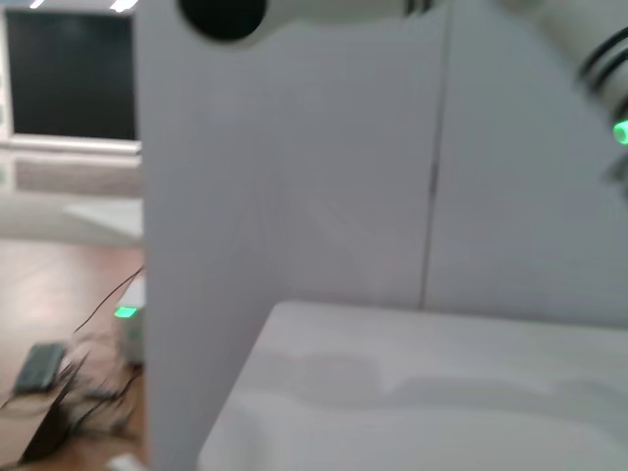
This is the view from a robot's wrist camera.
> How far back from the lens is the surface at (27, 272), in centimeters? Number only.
284.3
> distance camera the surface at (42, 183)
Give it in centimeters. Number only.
415.2
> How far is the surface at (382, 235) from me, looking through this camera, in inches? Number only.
27.6
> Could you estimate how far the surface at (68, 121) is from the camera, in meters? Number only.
3.985
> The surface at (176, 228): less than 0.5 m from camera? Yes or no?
No.
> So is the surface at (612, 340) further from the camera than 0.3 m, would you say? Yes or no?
Yes.
